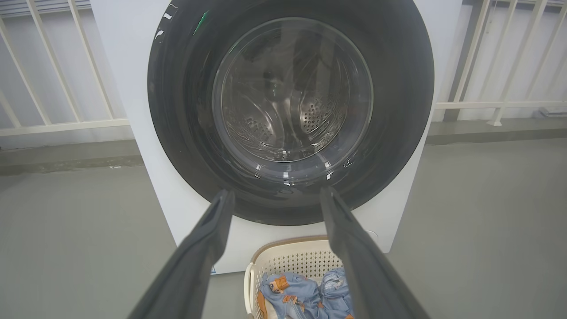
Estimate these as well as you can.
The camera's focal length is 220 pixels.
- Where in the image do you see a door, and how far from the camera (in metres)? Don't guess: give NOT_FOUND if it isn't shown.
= 176,133, 0.37 m
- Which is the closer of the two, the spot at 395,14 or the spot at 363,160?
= spot at 395,14
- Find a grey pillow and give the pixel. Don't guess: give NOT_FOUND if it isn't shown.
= NOT_FOUND
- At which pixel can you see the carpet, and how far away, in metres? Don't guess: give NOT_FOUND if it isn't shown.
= NOT_FOUND
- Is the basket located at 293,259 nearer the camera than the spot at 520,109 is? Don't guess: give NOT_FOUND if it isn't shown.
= yes
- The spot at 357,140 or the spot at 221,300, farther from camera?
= spot at 221,300
